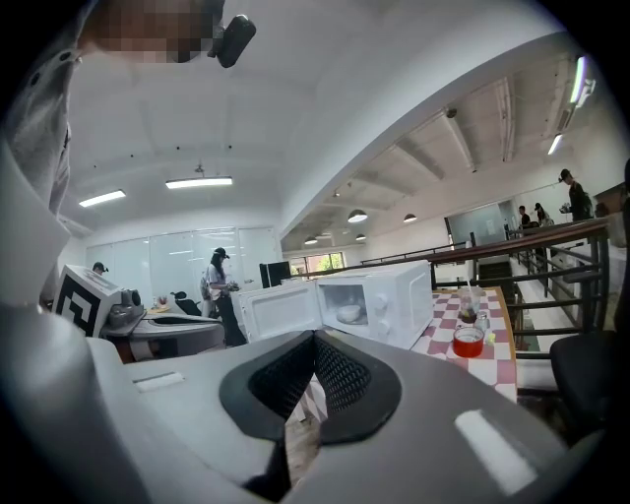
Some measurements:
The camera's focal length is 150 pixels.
checking depth order, point (228, 177) or the bowl seen at (349, 313) nearer the camera? Answer in a sentence.
Answer:
Pretty sure it's the bowl seen at (349, 313).
Compute the depth of point (284, 159) in camera coordinates. Tell me briefly.
Answer:
About 3.05m.
If I drew a straight line from the bowl seen at (349, 313) to point (405, 167), how long would it be? Answer in a sentence.
Answer:
That's roughly 5.18m.
